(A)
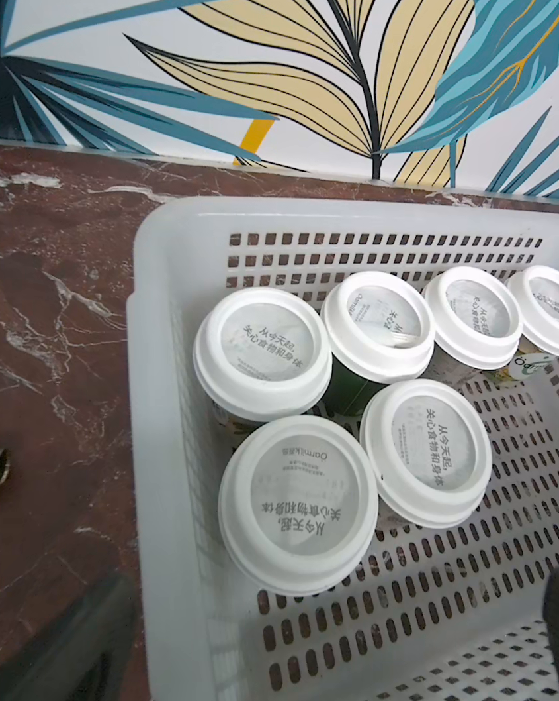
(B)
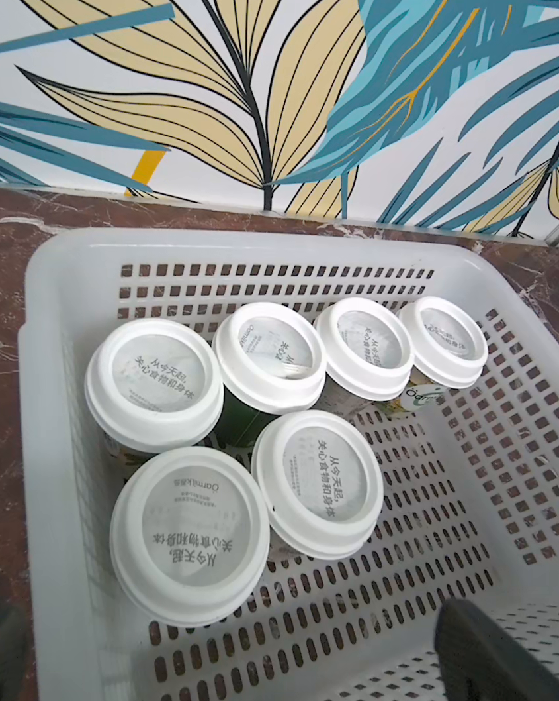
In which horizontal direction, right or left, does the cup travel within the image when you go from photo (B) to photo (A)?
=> Right.
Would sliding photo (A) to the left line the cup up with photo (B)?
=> Yes.
